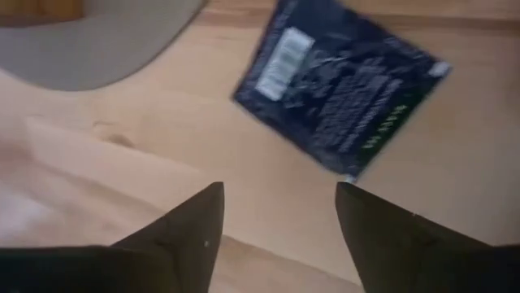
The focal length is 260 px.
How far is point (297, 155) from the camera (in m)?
0.142
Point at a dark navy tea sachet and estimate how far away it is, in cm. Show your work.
Location: (341, 89)
Edge pixels: (259, 43), (401, 125)
Apparent span = √((401 - 259)² + (125 - 43)²) = 164 px
Actual span ≈ 7.6 cm
Depth = focal length × actual span / apparent span = 260 × 7.6 / 164 = 12.0 cm
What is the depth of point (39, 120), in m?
0.224
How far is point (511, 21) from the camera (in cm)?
9.3
